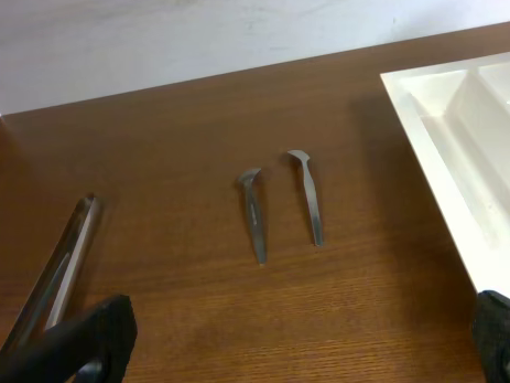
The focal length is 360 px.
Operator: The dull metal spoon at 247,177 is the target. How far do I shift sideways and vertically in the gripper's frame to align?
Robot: Left 2.5in; down 3.4in.
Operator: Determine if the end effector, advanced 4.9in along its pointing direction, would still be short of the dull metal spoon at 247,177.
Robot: Yes.
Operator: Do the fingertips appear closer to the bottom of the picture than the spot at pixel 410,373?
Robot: No.
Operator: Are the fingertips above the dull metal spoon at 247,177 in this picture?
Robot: No.
